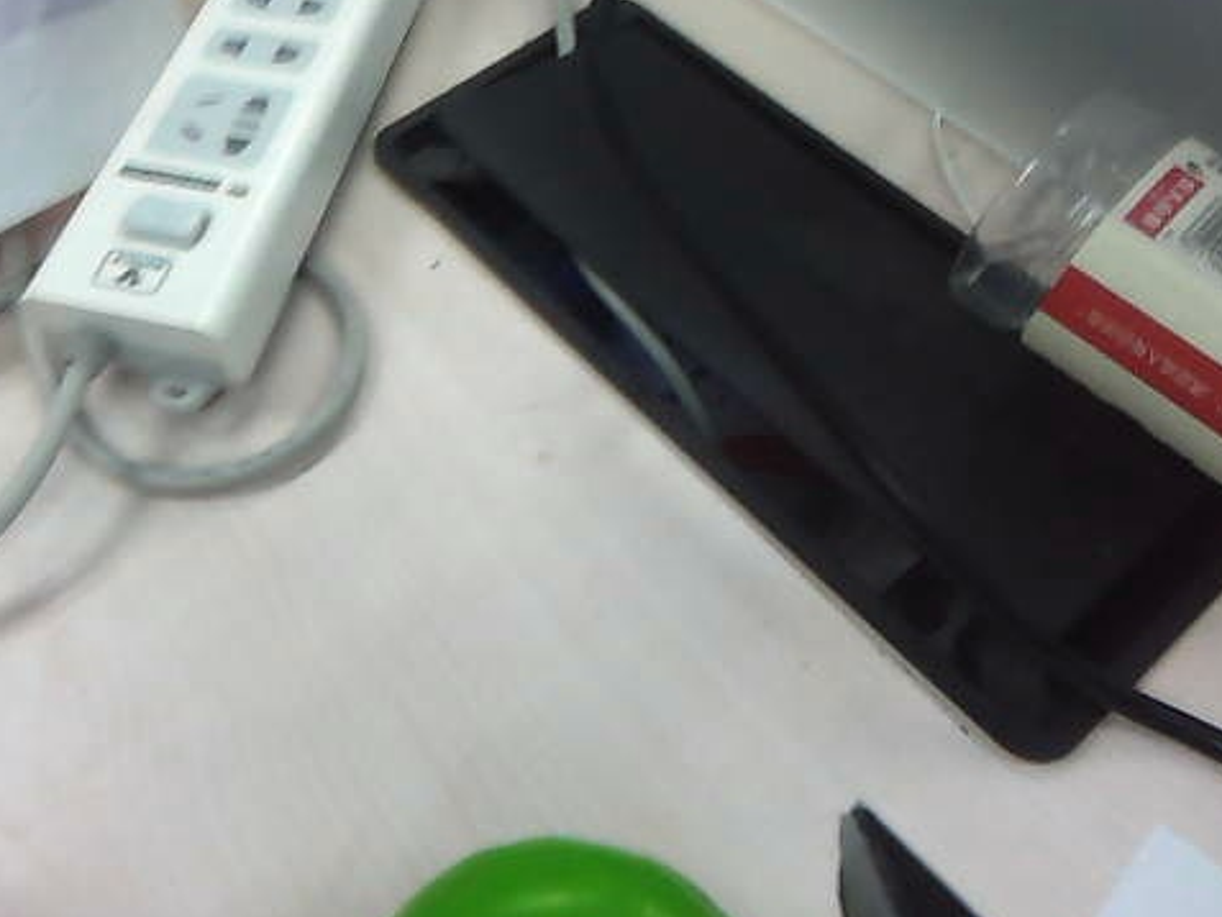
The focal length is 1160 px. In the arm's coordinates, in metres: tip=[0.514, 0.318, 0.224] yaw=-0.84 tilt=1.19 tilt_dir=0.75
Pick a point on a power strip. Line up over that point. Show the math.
Power strip: pixel (234, 119)
Spot straight below the gripper: below the image
Gap right in the image ≈ -0.076 m
Gap up in the image ≈ 0.232 m
Image right, in the arm's axes = (cos(yaw), sin(yaw)) = (cos(-0.84), sin(-0.84)) = (0.667, -0.745)
Image up, in the arm's axes = (-sin(yaw), cos(yaw)) = (0.745, 0.667)
Move = gap right * image right + gap up * image up = -0.076 * (0.667, -0.745) + 0.232 * (0.745, 0.667) = (0.122, 0.211) m
New position = tip + move = (0.514, 0.318) + (0.122, 0.211) = (0.636, 0.529) m
Length of the move = sqrt(0.122^2 + 0.211^2) = 0.244 m
Already lined up (within 0.02 m)? 0.244 >= 0.02, so no
